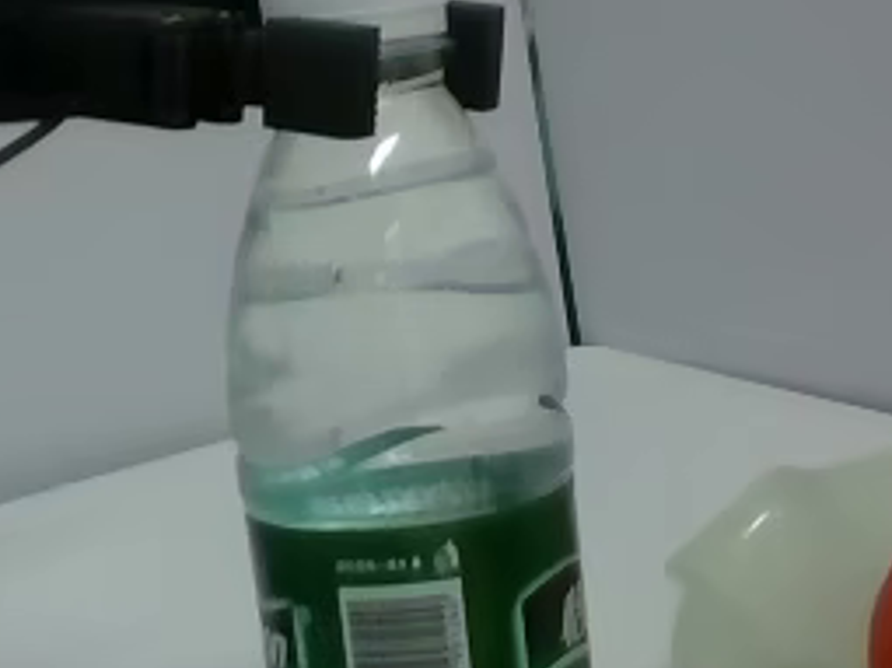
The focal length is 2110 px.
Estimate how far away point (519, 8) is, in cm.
93.6
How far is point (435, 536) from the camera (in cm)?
37.1
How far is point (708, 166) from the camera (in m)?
0.846
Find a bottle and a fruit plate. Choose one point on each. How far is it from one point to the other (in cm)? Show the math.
Bottle: pixel (393, 340), depth ~ 36.8 cm
Fruit plate: pixel (781, 575), depth ~ 52.0 cm
Difference across the image ~ 11.4 cm
Depth difference = 52.0 - 36.8 = 15.2 cm
Total distance = sqrt(difference across the image**2 + depth difference**2) = sqrt(11.4**2 + 15.2**2) = 19.0 cm
